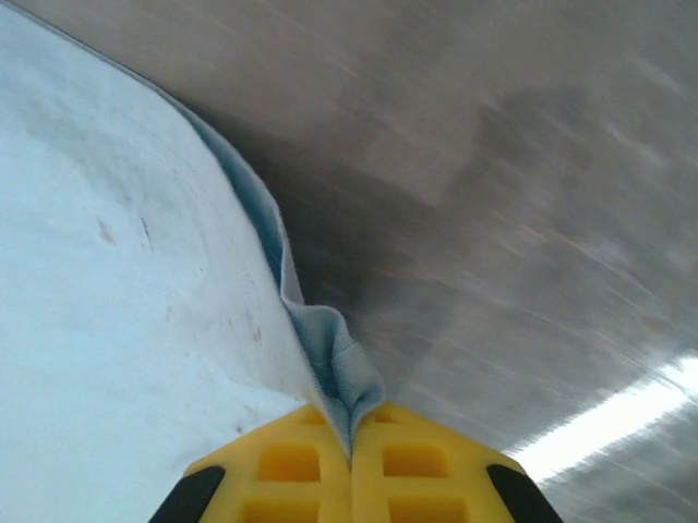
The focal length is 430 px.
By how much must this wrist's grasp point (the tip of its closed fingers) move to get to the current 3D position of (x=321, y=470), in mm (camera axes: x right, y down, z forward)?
(-5, -3, -29)

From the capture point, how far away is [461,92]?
11.8 cm

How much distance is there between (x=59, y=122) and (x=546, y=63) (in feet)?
0.57

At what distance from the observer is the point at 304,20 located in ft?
0.42

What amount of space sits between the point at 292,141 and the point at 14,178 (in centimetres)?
12.5

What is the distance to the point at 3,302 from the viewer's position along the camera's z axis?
19.8 cm

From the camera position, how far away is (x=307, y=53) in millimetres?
131

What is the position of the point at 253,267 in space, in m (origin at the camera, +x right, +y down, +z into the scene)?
(-0.035, 0.003, 0.150)

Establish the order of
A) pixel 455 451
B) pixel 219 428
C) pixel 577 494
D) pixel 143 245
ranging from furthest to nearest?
pixel 219 428
pixel 143 245
pixel 577 494
pixel 455 451

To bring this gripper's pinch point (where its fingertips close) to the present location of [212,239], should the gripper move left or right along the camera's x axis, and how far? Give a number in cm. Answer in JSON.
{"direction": "left", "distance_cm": 5.2}

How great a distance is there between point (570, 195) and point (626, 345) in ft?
0.15

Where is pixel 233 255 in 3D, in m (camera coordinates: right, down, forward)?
(-0.043, -0.001, 0.154)

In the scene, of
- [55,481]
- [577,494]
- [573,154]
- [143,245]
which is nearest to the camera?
[573,154]

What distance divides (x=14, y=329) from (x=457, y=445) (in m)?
0.22

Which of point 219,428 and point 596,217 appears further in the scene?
point 219,428

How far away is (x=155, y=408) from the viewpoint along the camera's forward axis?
0.642 feet

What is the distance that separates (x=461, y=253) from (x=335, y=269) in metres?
0.04

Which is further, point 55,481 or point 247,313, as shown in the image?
point 55,481

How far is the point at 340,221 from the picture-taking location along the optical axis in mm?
142

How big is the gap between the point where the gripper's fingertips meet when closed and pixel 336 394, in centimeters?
0.8

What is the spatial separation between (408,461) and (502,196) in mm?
80

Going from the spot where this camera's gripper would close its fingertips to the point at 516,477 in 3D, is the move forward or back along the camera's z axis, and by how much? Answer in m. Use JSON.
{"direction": "back", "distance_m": 0.033}

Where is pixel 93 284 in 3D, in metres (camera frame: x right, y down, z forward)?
(-0.113, 0.012, 0.184)

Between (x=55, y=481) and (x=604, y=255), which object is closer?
(x=604, y=255)

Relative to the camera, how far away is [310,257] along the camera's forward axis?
15.0 cm

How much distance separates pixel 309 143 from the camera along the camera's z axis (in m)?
0.14

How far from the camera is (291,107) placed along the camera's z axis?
0.451ft
